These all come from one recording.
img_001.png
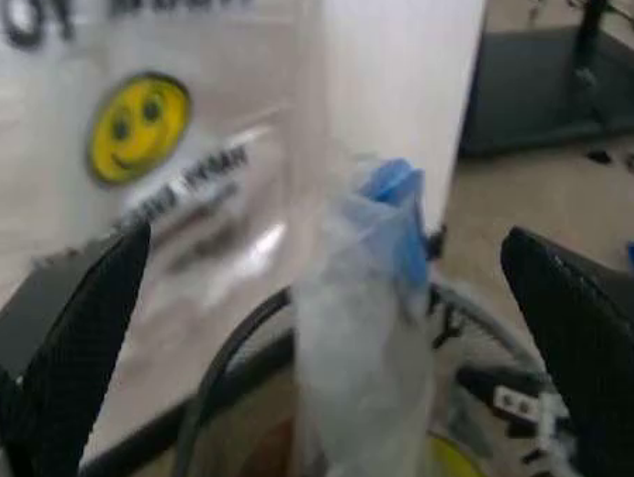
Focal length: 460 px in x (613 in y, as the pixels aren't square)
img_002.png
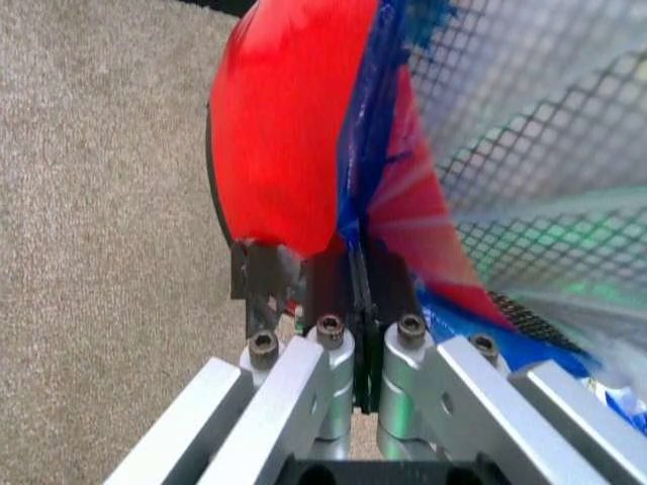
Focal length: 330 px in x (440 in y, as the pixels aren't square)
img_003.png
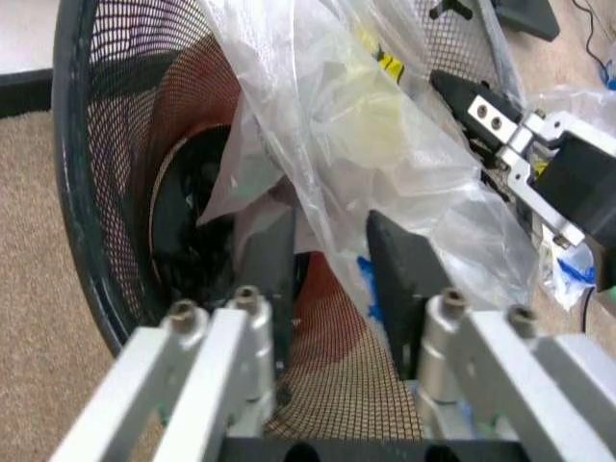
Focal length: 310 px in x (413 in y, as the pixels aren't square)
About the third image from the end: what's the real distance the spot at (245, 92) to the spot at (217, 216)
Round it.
0.10 meters
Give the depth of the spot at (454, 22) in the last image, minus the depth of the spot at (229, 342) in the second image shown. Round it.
-0.15 meters
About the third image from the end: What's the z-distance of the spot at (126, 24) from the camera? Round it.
0.35 meters
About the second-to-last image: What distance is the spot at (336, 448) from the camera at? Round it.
0.10 meters
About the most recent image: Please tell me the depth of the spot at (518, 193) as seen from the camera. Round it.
0.17 meters
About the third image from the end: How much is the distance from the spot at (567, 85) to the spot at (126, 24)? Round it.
1.20 meters
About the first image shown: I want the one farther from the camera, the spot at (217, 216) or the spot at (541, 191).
the spot at (541, 191)
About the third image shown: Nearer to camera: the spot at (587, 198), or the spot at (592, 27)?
the spot at (587, 198)
